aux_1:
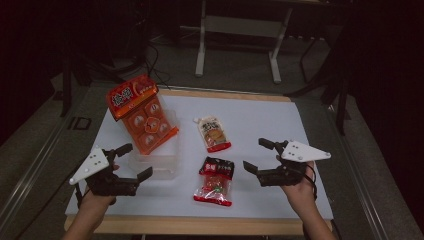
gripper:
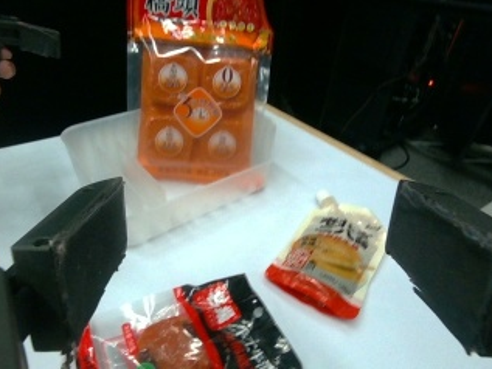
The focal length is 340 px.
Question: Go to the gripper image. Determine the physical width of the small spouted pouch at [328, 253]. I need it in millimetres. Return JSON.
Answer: {"value_mm": 89}

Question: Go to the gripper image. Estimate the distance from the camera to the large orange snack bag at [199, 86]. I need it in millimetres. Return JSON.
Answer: {"value_mm": 426}

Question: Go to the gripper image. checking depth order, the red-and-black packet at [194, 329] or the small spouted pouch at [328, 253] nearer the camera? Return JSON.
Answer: {"value": "red-and-black packet"}

